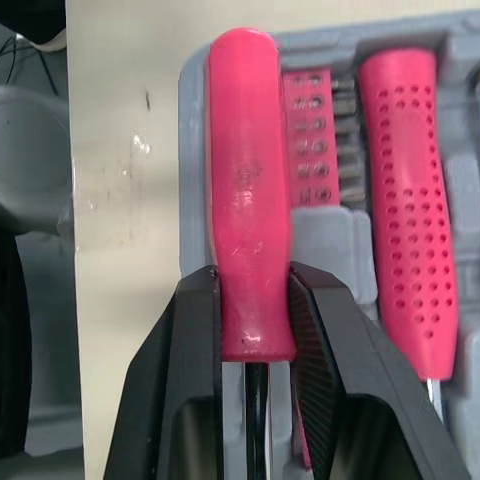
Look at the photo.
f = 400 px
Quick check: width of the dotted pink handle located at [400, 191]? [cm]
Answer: 2.2 centimetres
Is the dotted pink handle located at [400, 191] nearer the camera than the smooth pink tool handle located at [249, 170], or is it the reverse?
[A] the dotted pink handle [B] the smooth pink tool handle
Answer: [B] the smooth pink tool handle
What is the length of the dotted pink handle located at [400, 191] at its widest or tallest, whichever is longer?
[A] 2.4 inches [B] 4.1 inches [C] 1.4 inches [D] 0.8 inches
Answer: [B] 4.1 inches
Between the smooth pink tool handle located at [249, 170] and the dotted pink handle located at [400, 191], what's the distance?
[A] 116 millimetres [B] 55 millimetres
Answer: [B] 55 millimetres
